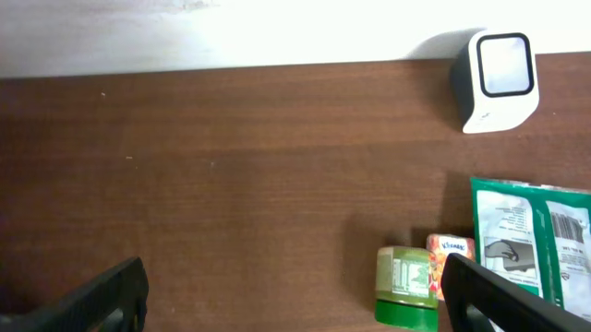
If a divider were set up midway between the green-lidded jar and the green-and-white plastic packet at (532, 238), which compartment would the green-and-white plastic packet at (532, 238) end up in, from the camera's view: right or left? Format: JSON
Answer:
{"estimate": "right"}
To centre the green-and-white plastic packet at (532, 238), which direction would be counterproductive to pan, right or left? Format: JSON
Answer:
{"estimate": "left"}
